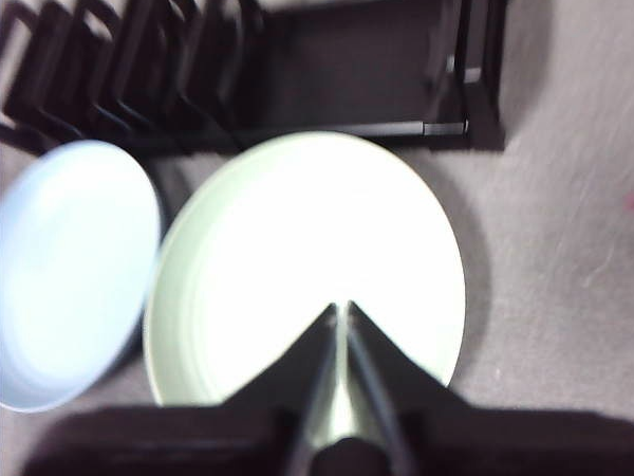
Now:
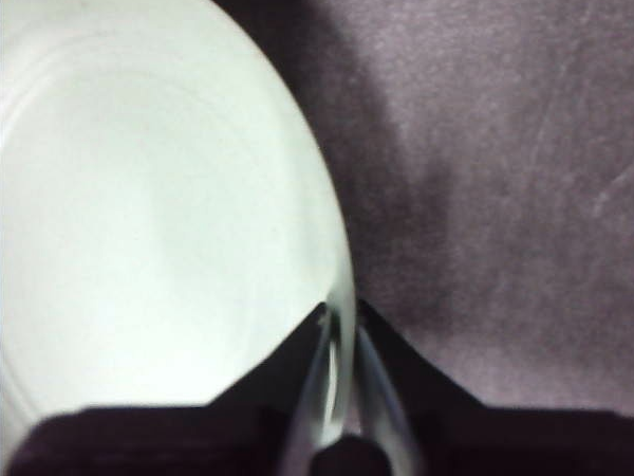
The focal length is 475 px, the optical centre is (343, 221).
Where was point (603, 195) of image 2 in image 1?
[590, 277]
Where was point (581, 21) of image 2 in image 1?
[579, 198]
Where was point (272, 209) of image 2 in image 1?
[412, 269]
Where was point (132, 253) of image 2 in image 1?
[320, 287]
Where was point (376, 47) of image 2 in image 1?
[477, 197]
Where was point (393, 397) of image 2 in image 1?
on the gripper
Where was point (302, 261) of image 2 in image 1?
[426, 298]
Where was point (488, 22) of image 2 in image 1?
[535, 193]
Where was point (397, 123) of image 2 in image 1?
[486, 233]
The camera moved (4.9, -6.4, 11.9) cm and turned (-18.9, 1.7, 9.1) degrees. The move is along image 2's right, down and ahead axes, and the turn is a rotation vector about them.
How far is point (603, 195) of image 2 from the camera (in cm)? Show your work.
Match in image 1: (590, 277)
Lens distortion: small
Without the rotation = (590, 277) rotated by (18.9, -1.7, -9.1) degrees = (572, 80)
Parallax in y = 80 − 195 = -115 px
Pixels from centre = 80 − 221 = -141 px
Depth = (focal length × move down − pixels from centre × move ahead) / parallax = (475 × (-6.4) − (-141) × 11.9) / (-115) = (-3040 − (-1677.9)) / (-115) = -1362.1 / (-115) = 11.8 cm
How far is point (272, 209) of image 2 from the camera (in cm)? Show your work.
Match in image 1: (412, 269)
Lens distortion: small
Without the rotation = (412, 269) rotated by (18.9, -1.7, -9.1) degrees = (393, 100)
Parallax in x = 393 − 272 = 121 px
Pixels from centre = 393 − 343 = 50 px
Depth = (focal length × move right − pixels from centre × move ahead) / parallax = (475 × 4.9 − 50 × 11.9) / 121 = (2327.5 − 595) / 121 = 1732.5 / 121 = 14.3 cm
